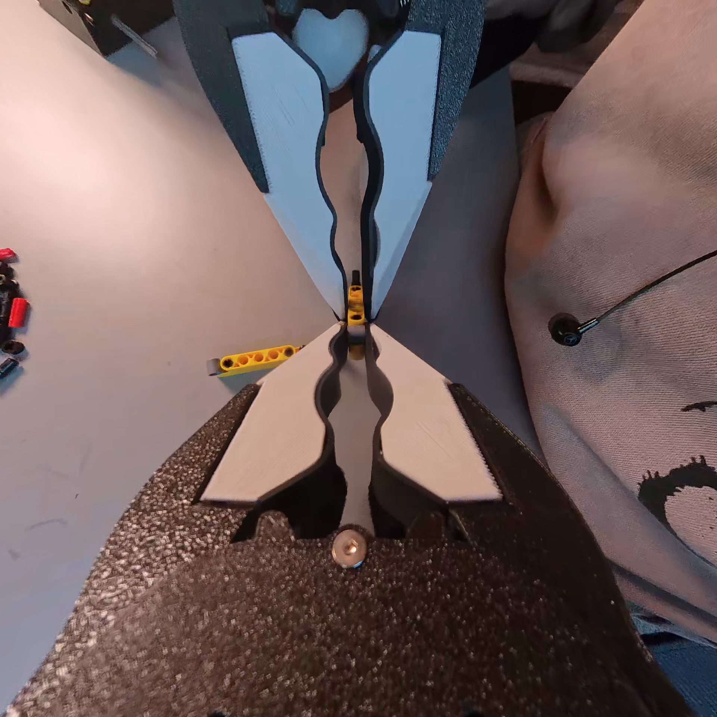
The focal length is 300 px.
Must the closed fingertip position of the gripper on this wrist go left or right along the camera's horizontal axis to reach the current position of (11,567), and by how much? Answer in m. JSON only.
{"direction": "left", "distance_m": 0.165}

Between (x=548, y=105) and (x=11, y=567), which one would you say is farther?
(x=548, y=105)

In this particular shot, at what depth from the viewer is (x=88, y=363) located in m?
0.166

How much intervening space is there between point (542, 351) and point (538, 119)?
20.5 cm

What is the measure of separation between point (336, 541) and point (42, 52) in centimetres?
34.9

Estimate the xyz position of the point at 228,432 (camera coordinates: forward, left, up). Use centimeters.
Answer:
(7.9, 3.4, -1.9)

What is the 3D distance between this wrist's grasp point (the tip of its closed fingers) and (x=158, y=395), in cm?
11.7

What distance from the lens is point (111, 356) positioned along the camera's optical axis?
6.63 inches

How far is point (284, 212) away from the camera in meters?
0.115

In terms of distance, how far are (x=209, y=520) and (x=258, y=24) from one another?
0.132m

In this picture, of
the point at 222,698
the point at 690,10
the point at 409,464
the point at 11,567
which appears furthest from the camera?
the point at 11,567

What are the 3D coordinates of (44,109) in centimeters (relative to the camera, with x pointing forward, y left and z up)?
(19.3, 20.2, 16.0)

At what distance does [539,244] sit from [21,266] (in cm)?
29.4

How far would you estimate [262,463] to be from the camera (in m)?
0.071

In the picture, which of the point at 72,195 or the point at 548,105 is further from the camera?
the point at 548,105

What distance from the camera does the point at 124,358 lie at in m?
0.169

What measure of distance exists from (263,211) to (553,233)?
17.3cm

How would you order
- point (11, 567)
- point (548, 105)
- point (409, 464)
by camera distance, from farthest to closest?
point (548, 105), point (11, 567), point (409, 464)

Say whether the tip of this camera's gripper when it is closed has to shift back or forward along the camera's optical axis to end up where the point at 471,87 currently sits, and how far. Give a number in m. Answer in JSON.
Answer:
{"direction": "forward", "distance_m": 0.091}

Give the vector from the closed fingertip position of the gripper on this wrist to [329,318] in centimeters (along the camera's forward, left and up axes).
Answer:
(3.7, 1.8, 1.1)

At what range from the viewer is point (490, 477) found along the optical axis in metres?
0.068

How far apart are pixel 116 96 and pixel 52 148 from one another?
55 millimetres

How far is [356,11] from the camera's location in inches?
4.00

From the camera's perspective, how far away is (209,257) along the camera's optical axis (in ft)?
0.615

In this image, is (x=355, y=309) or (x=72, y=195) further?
(x=72, y=195)

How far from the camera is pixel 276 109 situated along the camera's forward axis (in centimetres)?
9.8

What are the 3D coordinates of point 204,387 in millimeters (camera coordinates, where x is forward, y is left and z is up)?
(171, 88, -16)
